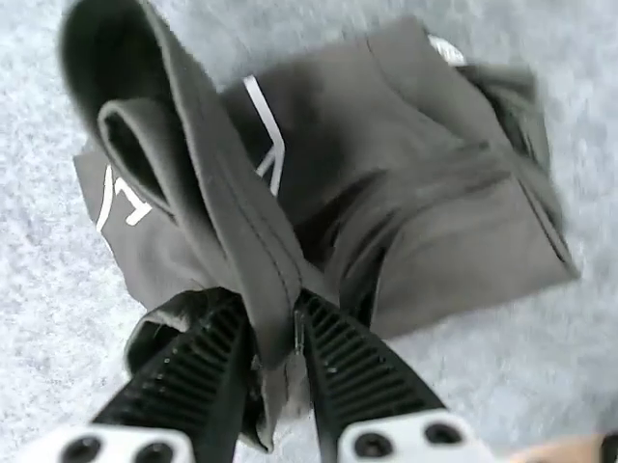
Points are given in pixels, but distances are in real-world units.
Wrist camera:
As the crow flies, the point at (x=499, y=122) to the point at (x=583, y=260) is nine centimetres.
The point at (x=476, y=186) is at a depth of twenty centimetres.
Measured from the camera, the farther of the point at (x=393, y=37) and the point at (x=613, y=341) is the point at (x=613, y=341).
The nearer to the camera, of the point at (x=54, y=70) and the point at (x=487, y=346), is the point at (x=54, y=70).
The point at (x=583, y=260) lies at roughly twenty-two centimetres from the camera.
From where the picture was taken, the point at (x=499, y=122) is about twenty centimetres away.
The estimated distance from the point at (x=613, y=341) to the point at (x=54, y=70) is thirty-one centimetres.
